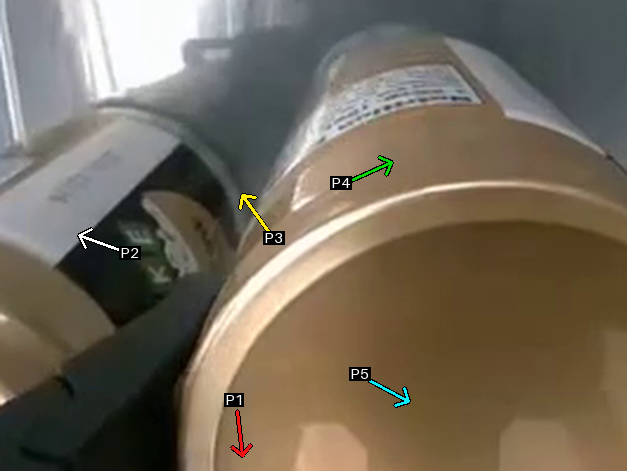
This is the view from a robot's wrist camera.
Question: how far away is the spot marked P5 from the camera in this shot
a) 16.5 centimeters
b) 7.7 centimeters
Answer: b

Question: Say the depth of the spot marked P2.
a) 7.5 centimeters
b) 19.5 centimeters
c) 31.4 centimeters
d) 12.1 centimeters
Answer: d

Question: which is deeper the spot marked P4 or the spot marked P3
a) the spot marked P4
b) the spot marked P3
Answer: b

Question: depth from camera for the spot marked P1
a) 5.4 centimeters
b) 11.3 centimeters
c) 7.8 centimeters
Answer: c

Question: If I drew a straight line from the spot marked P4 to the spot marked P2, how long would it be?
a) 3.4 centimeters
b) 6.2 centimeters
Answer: b

